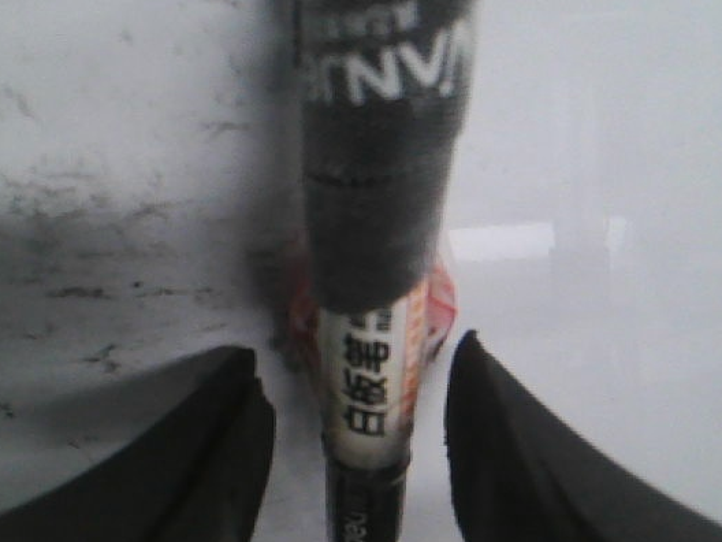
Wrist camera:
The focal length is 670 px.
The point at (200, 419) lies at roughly 9 cm from the camera.
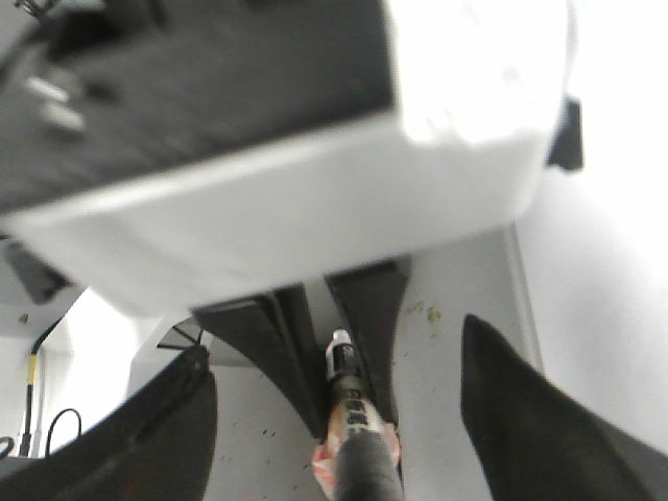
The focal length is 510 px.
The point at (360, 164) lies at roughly 6 cm from the camera.
